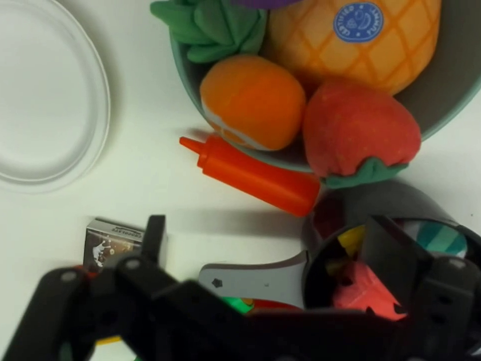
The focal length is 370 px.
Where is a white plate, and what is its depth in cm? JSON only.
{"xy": [16, 90], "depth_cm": 32.8}
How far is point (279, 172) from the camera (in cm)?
28.1
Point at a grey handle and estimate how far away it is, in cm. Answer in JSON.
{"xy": [256, 281], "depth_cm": 25.9}
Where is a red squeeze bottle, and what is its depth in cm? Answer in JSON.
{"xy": [260, 176], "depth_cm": 27.9}
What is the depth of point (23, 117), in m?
0.335
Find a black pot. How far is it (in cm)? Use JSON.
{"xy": [392, 197], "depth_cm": 24.7}
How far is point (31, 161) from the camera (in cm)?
34.8
